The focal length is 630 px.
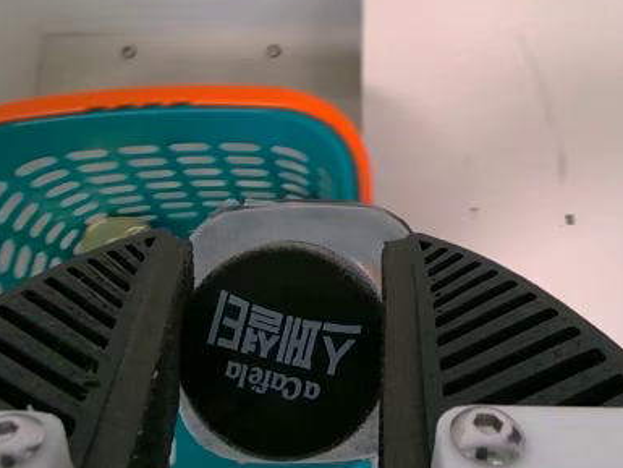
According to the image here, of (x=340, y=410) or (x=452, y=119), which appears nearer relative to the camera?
(x=340, y=410)

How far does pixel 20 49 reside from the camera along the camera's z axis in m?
0.572

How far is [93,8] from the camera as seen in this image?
55.4 centimetres

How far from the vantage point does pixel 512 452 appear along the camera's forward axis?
0.067 metres

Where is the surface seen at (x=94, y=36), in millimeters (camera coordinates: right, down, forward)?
(-206, -188, 593)

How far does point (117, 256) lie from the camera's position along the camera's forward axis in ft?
0.380

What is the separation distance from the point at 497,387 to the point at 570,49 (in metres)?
0.382

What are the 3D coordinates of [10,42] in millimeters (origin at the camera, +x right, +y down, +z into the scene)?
(-269, -171, 558)

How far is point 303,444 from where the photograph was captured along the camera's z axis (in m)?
0.111

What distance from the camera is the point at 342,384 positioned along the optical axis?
111 millimetres

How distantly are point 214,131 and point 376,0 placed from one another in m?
0.146

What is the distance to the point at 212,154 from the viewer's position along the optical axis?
0.423 m

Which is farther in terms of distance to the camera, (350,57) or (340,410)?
(350,57)

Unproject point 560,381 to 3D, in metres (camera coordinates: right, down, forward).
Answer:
(0.033, 0.020, 0.085)

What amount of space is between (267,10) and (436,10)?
0.183m

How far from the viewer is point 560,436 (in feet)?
0.225

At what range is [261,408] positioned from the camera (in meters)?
0.112

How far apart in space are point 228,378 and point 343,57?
493mm

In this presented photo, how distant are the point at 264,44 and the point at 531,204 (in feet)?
1.012

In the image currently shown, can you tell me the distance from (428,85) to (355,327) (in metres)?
0.324

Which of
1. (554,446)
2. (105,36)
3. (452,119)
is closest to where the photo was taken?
(554,446)

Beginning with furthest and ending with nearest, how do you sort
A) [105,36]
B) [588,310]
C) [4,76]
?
[105,36] > [4,76] > [588,310]

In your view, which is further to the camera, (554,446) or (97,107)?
(97,107)
